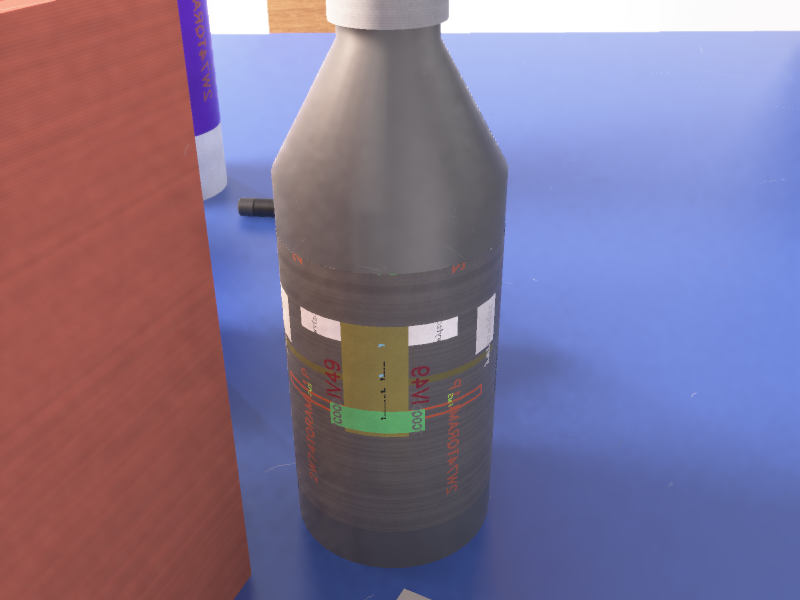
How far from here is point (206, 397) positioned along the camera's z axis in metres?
0.210

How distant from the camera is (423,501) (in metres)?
0.243

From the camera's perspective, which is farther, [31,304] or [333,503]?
[333,503]

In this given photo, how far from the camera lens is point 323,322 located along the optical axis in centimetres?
21.8

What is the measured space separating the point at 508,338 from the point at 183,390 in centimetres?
19.6

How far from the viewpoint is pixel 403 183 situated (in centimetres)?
19.7

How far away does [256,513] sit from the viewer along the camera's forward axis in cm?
27.5

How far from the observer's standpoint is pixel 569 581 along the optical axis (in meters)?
0.249

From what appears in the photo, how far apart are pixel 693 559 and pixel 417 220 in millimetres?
142

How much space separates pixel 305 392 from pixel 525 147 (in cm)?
39.6

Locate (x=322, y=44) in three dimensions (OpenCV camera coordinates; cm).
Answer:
(-8.1, -26.8, 88.2)

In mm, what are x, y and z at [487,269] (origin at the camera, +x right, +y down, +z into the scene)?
(23, -8, 219)

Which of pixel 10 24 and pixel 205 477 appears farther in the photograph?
pixel 205 477

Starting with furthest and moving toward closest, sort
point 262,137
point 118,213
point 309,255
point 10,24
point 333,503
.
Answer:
1. point 262,137
2. point 333,503
3. point 309,255
4. point 118,213
5. point 10,24

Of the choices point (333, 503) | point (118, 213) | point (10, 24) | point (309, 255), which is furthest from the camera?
point (333, 503)

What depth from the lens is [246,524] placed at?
10.65 inches

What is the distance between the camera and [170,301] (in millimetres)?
189

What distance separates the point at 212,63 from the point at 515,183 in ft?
0.650

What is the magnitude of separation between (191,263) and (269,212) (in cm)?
29.1

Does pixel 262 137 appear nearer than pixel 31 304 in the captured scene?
No

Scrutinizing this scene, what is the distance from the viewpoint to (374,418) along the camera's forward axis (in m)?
0.227

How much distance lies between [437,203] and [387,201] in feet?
0.039

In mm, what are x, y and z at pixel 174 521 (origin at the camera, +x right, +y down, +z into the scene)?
(-55, 54, 206)
